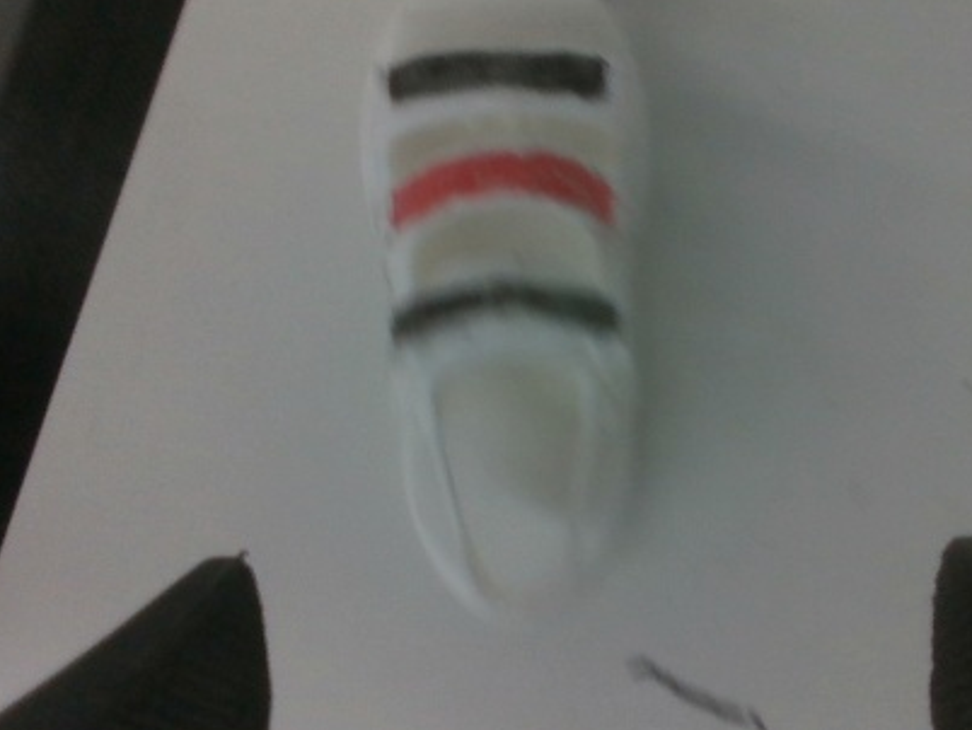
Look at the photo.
Question: sideways and vertical correction to aim the gripper at the shoe @ (x=508, y=300)? Answer in millimetres. Roughly is fine.
Answer: In the plane perpendicular to the gripper's axis, the tool must move to align with the shoe @ (x=508, y=300) by 14 millimeters to the left and 9 millimeters up.

Question: how far in front of the tool tip is the shoe @ (x=508, y=300), along the approach
Answer in millimetres. Roughly is fine.
Answer: Moving straight along its axis, the tool tip reaches the level of the shoe @ (x=508, y=300) after 80 millimeters.

